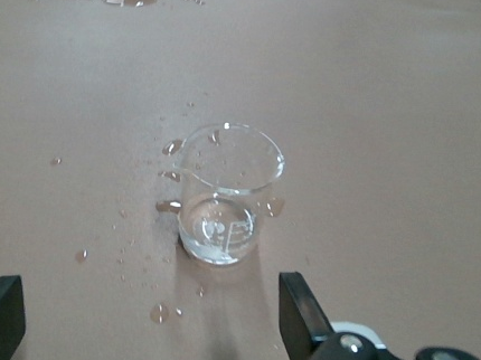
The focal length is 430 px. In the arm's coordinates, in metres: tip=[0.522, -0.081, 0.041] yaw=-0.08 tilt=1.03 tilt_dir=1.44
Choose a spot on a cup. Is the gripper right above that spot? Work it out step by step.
Cup: pixel (209, 215)
Where the gripper would land: (149, 343)
Error right in the image ≈ 0.031 m
Error up in the image ≈ 0.067 m
Image right, in the arm's axes = (cos(yaw), sin(yaw)) = (cos(-0.08), sin(-0.08)) = (0.997, -0.080)
Image up, in the arm's axes = (-sin(yaw), cos(yaw)) = (0.080, 0.997)
Move = error right * image right + error up * image up = 0.031 * (0.997, -0.080) + 0.067 * (0.080, 0.997) = (0.036, 0.064) m
Goal = tip + move = (0.522, -0.081) + (0.036, 0.064) = (0.558, -0.017) m
Length of the move = sqrt(0.036^2 + 0.064^2) = 0.073 m
Lined up (within 0.02 m)? 0.073 >= 0.02, so no
